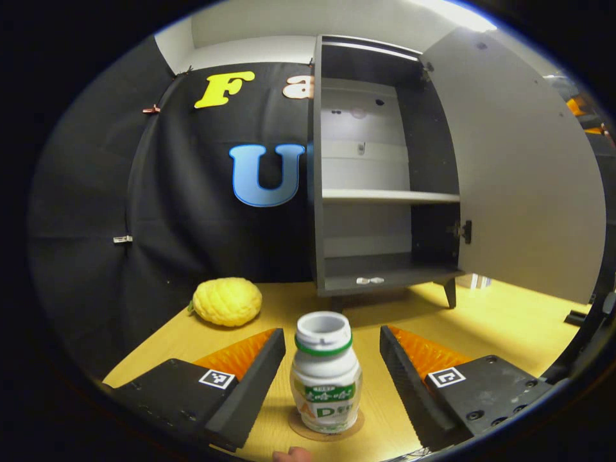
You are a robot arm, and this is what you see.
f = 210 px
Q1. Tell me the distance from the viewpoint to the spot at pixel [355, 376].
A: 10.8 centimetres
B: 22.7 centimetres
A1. A

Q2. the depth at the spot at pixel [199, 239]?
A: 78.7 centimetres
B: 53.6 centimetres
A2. A

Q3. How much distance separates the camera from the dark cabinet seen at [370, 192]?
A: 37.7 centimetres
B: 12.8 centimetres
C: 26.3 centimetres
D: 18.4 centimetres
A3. A

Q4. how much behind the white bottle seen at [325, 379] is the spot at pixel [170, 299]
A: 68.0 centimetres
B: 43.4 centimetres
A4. A

